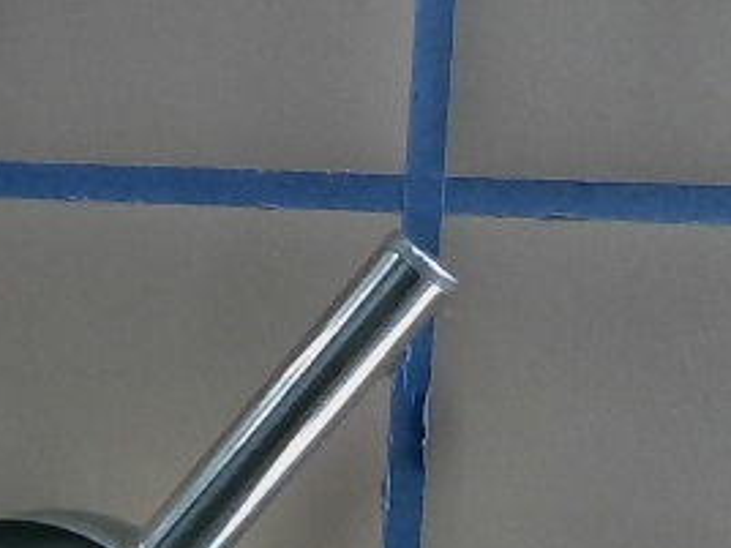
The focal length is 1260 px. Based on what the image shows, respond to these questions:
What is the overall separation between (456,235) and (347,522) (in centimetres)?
8.0

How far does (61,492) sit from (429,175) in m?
0.13

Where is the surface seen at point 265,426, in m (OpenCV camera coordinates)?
(-0.022, 0.034, 0.280)

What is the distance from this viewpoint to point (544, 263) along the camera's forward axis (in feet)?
1.08

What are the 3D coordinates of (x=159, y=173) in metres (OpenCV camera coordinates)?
(-0.055, -0.027, 0.341)

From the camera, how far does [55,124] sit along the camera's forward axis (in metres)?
0.35

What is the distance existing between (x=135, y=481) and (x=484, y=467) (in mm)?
93

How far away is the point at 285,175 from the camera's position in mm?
338

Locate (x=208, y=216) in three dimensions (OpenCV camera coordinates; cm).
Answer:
(-4.2, -1.5, 33.9)

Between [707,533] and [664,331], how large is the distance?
5.3 cm

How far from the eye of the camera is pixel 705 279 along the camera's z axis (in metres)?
0.32

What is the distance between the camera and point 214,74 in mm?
343

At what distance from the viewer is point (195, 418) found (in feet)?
1.09

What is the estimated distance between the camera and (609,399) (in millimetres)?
323

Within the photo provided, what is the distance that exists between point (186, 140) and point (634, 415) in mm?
138

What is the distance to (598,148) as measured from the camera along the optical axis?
0.33 meters

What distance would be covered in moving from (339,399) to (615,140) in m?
0.11

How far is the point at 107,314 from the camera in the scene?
0.34m
